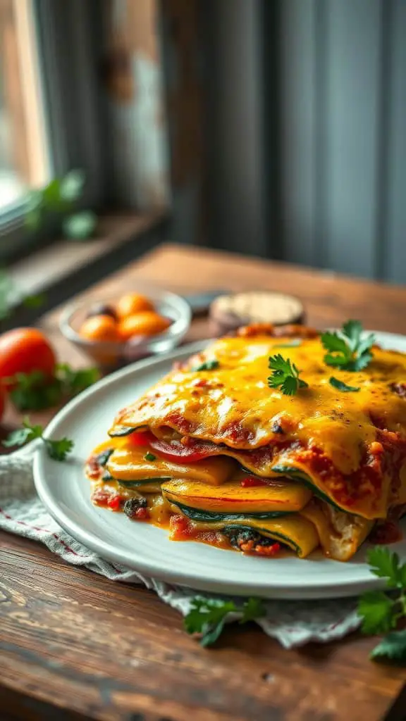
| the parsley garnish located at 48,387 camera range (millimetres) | 977 |
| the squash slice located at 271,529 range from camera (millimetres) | 768 |
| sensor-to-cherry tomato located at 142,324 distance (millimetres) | 1015 |
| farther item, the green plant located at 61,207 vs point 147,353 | green plant located at 61,207 |
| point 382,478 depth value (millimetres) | 763 |
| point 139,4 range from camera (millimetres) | 1382 |
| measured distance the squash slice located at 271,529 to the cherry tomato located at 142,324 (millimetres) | 288 |
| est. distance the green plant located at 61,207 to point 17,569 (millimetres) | 657 |
